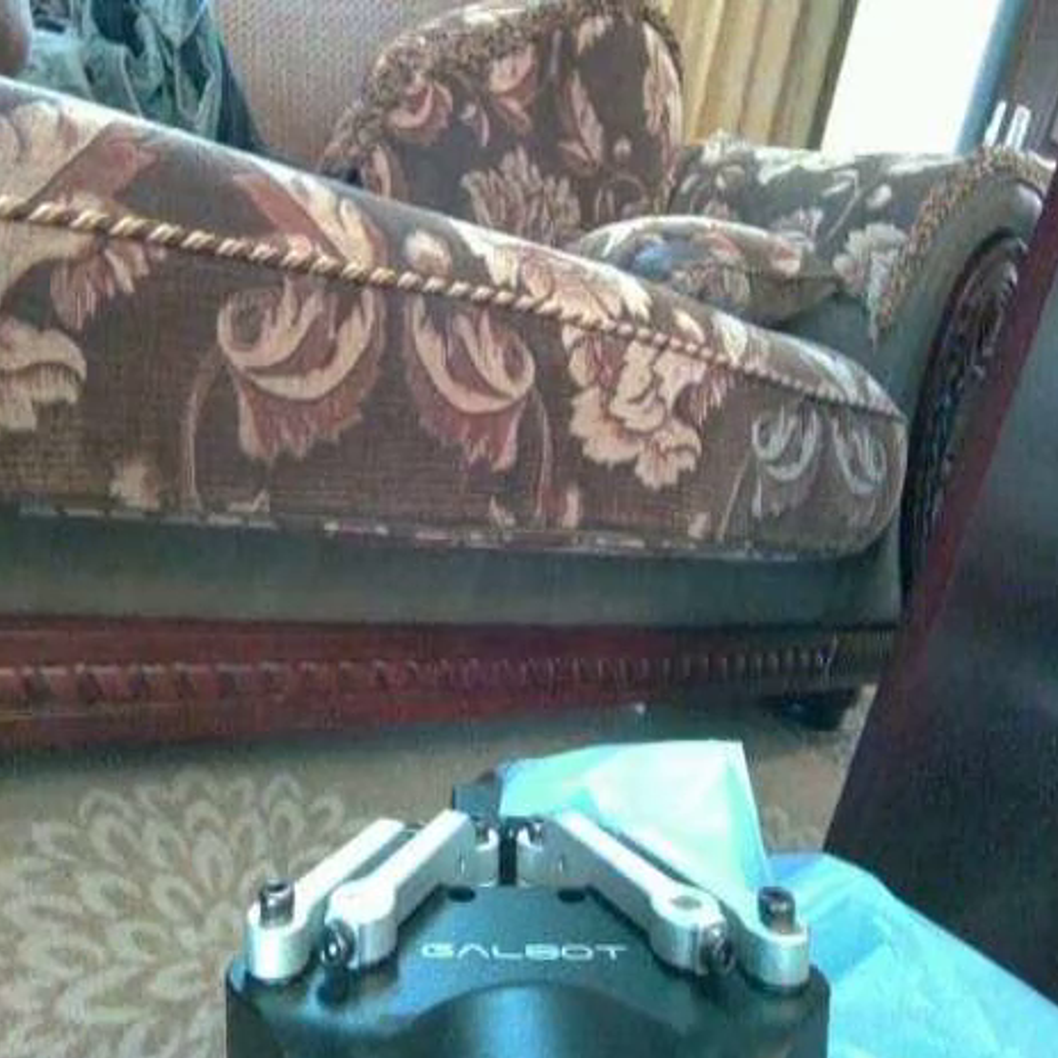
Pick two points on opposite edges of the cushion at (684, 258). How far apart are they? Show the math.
Actual span ≈ 38.7 cm
Endpoints: (586, 236), (834, 292)
Span in pixels = √((834 - 586)² + (292 - 236)²) = 254 px
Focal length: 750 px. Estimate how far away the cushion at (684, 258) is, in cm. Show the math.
Distance = focal length × actual span / span in pixels = 750 × 38.7 / 254 = 114.3 cm
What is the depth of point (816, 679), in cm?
118.3
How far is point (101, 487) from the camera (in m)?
0.53
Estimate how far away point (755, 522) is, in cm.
89.0
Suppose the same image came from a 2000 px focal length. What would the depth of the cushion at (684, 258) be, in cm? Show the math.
Distance = focal length × actual span / span in pixels = 2000 × 38.7 / 254 = 304.7 cm
